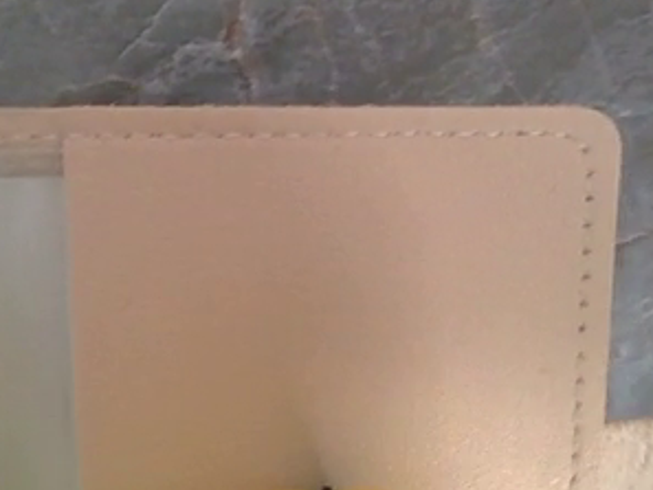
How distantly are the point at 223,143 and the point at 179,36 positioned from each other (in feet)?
0.057

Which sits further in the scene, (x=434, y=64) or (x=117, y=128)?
(x=434, y=64)

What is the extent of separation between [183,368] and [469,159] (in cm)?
4.0

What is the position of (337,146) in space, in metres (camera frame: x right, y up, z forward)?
(0.001, 0.011, 0.094)

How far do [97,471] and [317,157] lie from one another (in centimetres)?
4.2

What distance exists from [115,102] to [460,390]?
5.2cm

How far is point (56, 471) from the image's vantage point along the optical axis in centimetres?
9.3

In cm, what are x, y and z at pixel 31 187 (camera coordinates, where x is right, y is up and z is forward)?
(-3.1, 0.6, 8.9)

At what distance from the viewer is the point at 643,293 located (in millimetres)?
158

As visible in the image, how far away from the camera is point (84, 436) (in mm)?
93

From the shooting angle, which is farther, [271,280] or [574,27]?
[574,27]

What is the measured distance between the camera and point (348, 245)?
9.6 centimetres

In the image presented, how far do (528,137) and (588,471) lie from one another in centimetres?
4.3

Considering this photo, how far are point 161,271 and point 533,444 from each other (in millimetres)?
50

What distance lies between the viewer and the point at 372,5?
114 millimetres

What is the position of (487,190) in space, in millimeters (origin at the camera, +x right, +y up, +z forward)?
(18, 6, 100)

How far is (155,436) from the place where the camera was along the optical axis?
9.4 centimetres

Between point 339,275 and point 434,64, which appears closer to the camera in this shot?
point 339,275

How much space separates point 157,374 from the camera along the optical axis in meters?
0.093

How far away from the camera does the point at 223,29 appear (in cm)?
10.3

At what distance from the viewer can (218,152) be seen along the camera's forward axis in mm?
92
